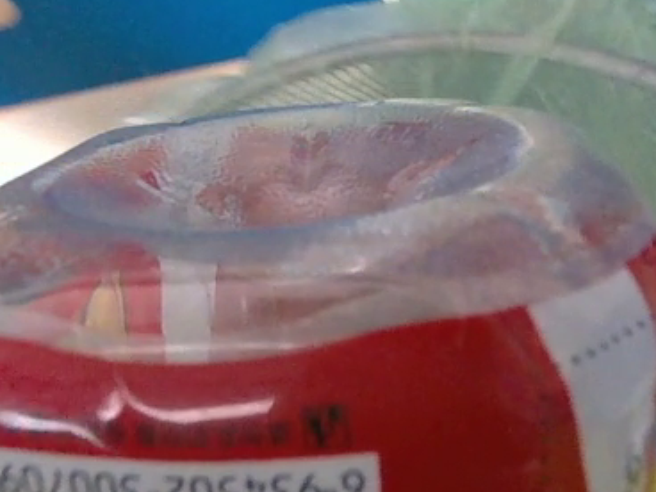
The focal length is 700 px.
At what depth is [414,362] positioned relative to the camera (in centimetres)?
5.0

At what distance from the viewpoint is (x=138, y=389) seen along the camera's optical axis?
0.05 metres

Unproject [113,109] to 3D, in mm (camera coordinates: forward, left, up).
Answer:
(497, 153, 97)

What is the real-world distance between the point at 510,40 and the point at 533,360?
0.585 ft

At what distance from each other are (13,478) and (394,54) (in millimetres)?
195

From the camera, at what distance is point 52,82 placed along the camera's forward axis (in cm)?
47.0

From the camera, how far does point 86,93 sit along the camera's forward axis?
48.2 cm

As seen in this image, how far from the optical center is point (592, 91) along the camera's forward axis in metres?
0.21

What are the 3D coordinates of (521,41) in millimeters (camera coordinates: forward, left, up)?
(209, -59, 62)

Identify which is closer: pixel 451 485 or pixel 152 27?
pixel 451 485

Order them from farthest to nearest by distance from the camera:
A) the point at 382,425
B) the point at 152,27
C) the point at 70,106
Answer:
1. the point at 70,106
2. the point at 152,27
3. the point at 382,425

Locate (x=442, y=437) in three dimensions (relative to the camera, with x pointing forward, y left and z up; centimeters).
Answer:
(4.9, -0.8, -1.3)

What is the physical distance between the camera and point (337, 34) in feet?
0.74

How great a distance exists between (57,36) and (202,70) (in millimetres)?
90

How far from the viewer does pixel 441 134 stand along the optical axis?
0.333ft

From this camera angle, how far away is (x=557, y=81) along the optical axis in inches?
8.40

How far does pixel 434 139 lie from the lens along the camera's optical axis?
3.98 inches

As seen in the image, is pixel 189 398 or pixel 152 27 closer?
pixel 189 398

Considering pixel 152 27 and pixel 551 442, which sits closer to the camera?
pixel 551 442

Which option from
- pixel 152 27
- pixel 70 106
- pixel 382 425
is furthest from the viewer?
pixel 70 106

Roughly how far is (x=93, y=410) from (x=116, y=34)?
0.42m
